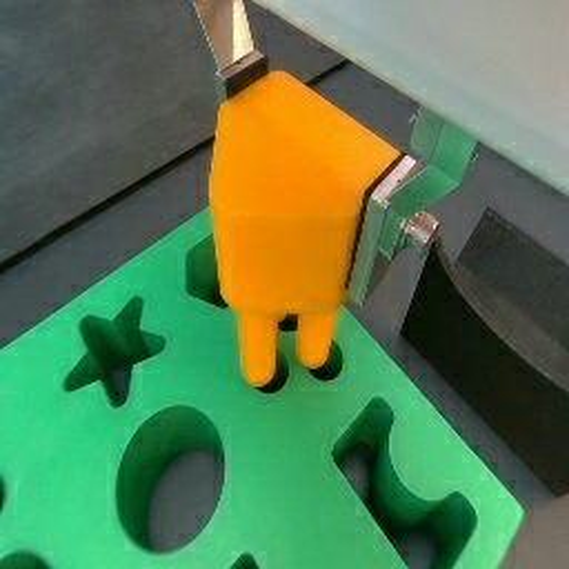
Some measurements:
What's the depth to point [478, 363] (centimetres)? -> 21.2 centimetres
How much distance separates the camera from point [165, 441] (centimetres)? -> 19.7 centimetres
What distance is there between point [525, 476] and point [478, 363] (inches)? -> 2.3 inches
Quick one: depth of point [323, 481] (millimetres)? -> 163 millimetres
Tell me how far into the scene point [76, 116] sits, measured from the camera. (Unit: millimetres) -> 309 millimetres
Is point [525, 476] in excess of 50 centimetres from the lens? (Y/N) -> N
